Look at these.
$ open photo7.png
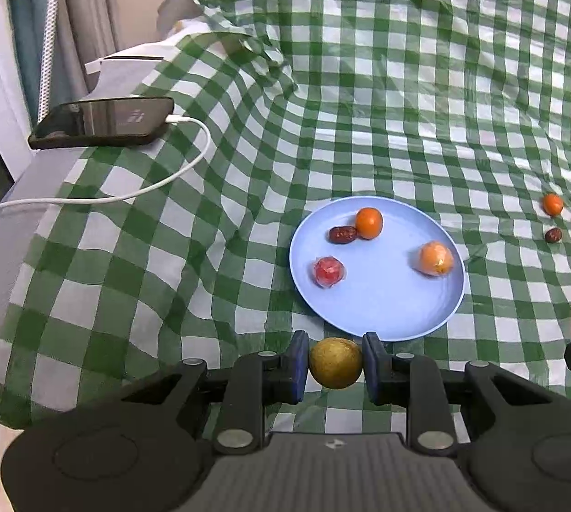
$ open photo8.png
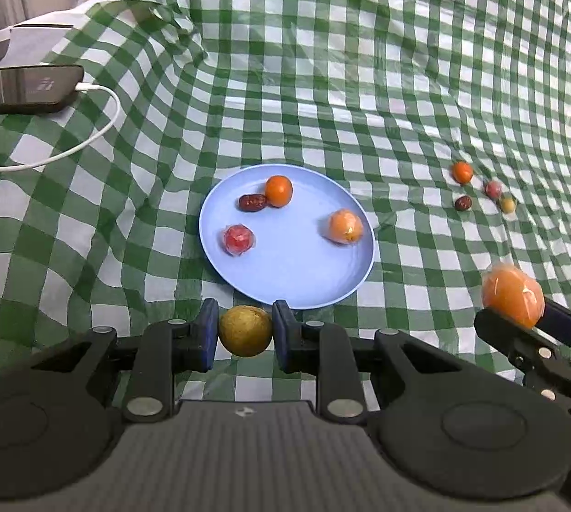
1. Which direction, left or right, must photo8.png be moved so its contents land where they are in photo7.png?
right
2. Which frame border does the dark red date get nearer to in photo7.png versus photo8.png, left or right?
right
